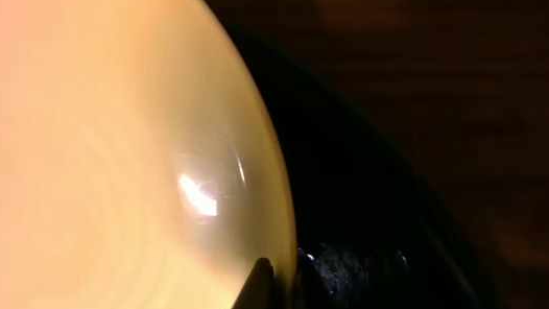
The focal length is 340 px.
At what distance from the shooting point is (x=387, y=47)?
105 mm

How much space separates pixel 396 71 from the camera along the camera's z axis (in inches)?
4.14

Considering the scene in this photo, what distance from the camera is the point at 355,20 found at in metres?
0.105

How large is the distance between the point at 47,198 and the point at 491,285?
5.92 inches

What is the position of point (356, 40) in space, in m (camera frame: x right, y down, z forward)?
(0.025, -0.035, 0.106)

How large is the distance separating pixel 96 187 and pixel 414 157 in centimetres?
10.6

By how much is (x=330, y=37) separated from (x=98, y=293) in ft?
0.382

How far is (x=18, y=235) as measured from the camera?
0.119 meters

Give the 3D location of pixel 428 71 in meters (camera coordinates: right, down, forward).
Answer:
(0.047, -0.026, 0.104)

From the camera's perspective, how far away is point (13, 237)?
120 mm

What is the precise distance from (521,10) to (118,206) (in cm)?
14.0

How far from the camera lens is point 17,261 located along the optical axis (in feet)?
0.394

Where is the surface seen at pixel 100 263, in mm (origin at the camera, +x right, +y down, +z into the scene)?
(-60, 38, 116)

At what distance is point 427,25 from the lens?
0.338ft

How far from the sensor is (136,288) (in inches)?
4.45

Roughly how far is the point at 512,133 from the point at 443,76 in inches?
1.09

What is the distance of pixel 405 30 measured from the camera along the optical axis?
10.4 cm

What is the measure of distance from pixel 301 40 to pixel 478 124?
0.061 m
